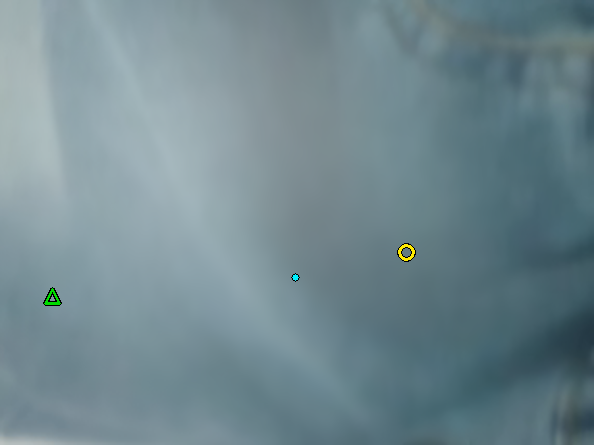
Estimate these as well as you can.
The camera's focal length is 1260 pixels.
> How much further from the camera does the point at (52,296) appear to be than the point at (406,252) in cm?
Around 11.5 centimetres deeper.
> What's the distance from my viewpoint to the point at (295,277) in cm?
The depth is 24.0 centimetres.
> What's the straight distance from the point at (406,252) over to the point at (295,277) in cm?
About 2.5 centimetres, straight-line.
